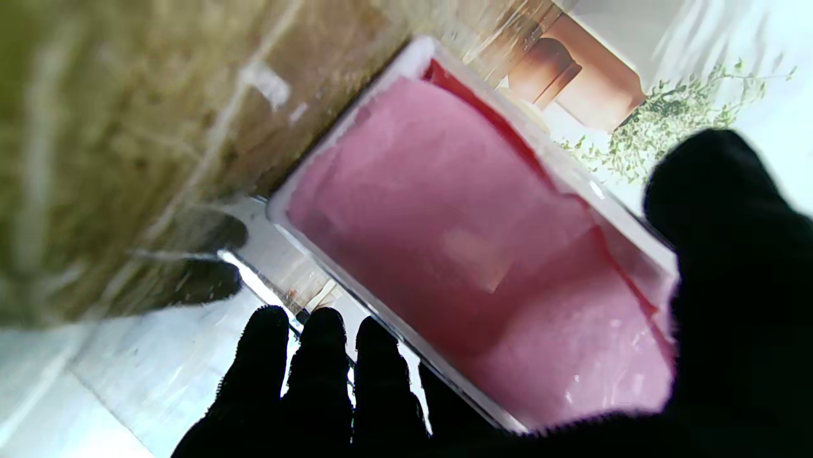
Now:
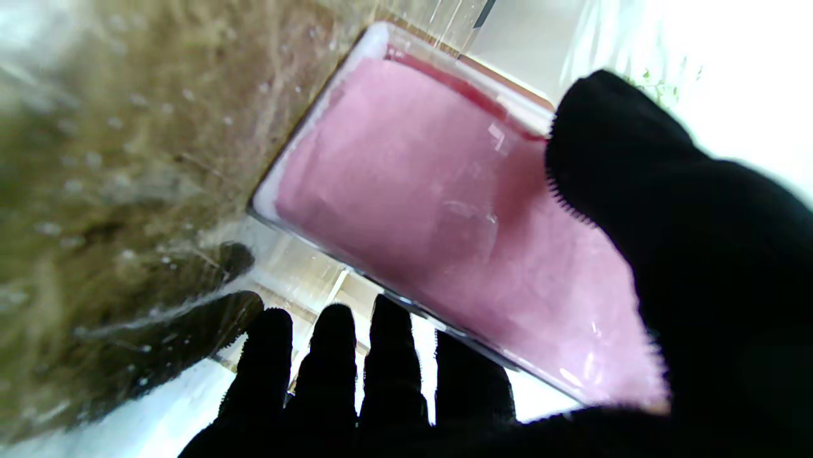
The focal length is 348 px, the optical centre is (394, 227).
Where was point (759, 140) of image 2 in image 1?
out of view
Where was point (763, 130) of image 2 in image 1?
out of view
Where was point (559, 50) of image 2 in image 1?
[660, 24]
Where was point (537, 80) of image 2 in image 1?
[631, 50]
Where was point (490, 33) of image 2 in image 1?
out of view
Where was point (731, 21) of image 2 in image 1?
out of view
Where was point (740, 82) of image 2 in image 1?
out of view
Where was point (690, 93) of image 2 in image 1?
[778, 90]
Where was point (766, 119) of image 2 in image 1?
out of view
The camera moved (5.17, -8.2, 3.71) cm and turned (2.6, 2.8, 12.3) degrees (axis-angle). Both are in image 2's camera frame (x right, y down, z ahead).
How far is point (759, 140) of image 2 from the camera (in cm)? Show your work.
In image 1: out of view, so can't triangulate
Depth ≈ 41.1 cm
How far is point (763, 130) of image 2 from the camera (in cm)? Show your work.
In image 1: out of view, so can't triangulate
Depth ≈ 40.5 cm
